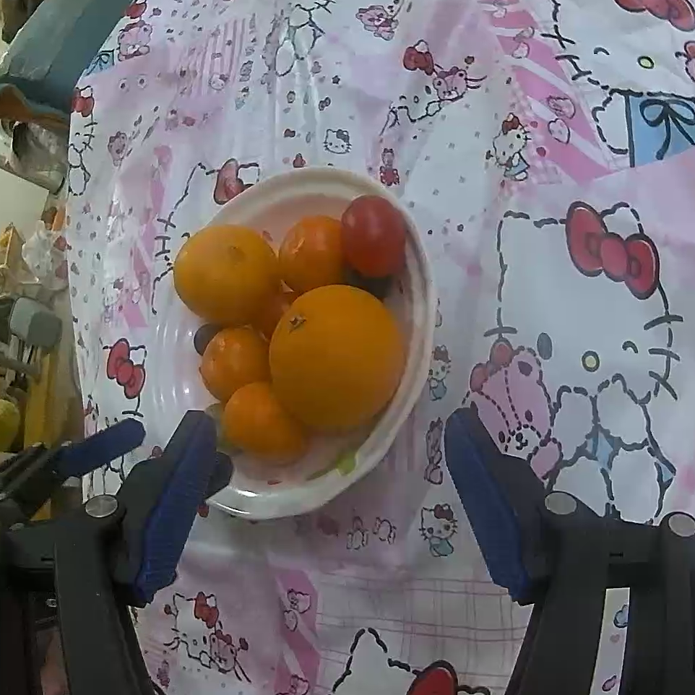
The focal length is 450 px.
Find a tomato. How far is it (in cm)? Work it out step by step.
Pixel: (373, 226)
Endpoints: (373, 196), (373, 277)
Span in pixels = 277 - 196 = 81 px
Physical span ≈ 3.7 cm
Depth = focal length * physical span / span in pixels = 450 * 3.7 / 81 = 20.6 cm
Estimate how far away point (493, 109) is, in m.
0.20
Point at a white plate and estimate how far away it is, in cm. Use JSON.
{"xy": [261, 490], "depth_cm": 21.1}
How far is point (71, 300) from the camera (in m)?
0.44
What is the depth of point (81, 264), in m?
0.44
